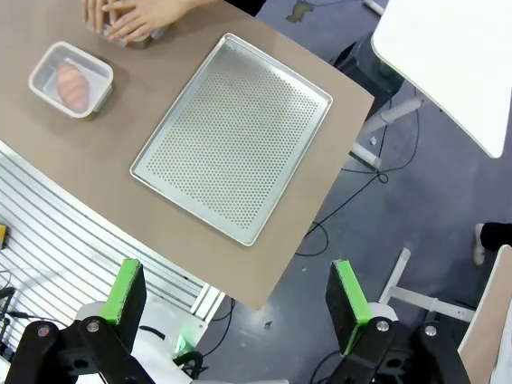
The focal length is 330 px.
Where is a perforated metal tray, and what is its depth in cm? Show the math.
Pixel: (223, 153)
Edges: (176, 100), (292, 173)
Size in the image = sqrt((292 - 176)^2 + (173 - 100)^2) = 137 px
Physical size ≈ 30.8 cm
Distance from the camera = focal length * physical size / size in the image = 330 * 30.8 / 137 = 74.2 cm
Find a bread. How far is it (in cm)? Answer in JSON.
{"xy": [71, 81], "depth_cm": 67.2}
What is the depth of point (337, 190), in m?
1.69
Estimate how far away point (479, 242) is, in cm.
170.0
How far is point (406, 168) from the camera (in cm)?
176.1
